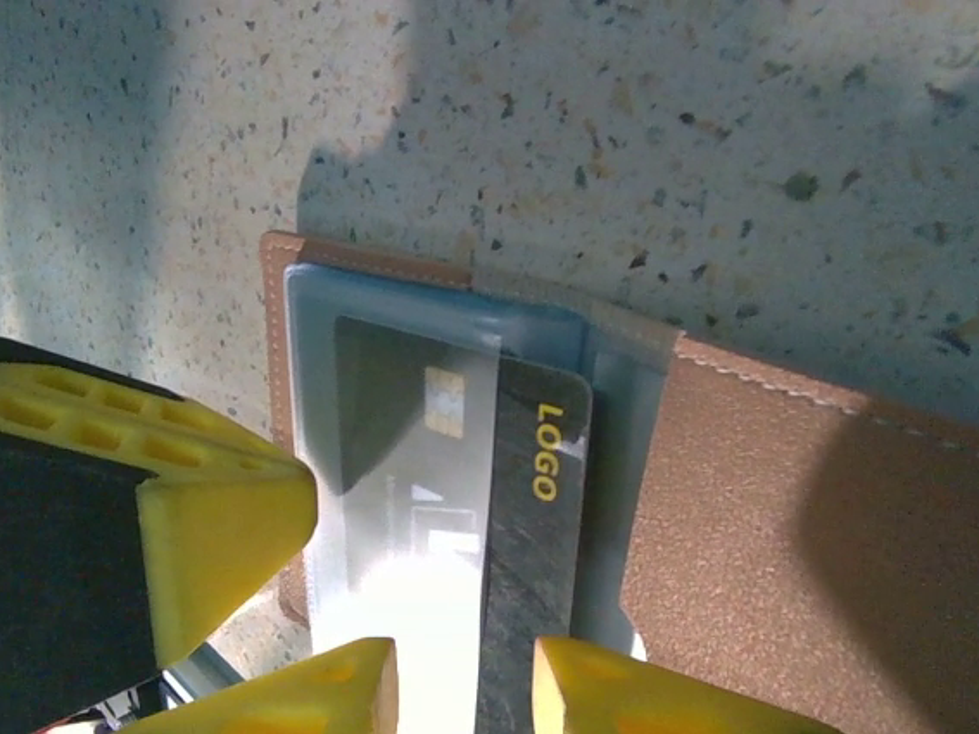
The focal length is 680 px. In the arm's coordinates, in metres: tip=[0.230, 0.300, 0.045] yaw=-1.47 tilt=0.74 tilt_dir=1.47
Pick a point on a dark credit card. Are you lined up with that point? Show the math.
Dark credit card: pixel (543, 408)
Spot straight below the gripper: (563, 595)
Offset right in the picture: about -0.004 m
Offset up in the picture: about 0.031 m
Picture right, in the arm's axes = (cos(yaw), sin(yaw)) = (cos(-1.47), sin(-1.47)) = (0.101, -0.995)
Picture up, in the arm's axes = (-sin(yaw), cos(yaw)) = (0.995, 0.101)
Move = offset right * picture right + offset up * picture up = -0.004 * (0.101, -0.995) + 0.031 * (0.995, 0.101) = (0.030, 0.007) m
Goal = tip + move = (0.230, 0.300) + (0.030, 0.007) = (0.260, 0.307) m
Length of the move = sqrt(0.030^2 + 0.007^2) = 0.031 m
Lined up (within 0.02 m)? 0.031 >= 0.02, so no
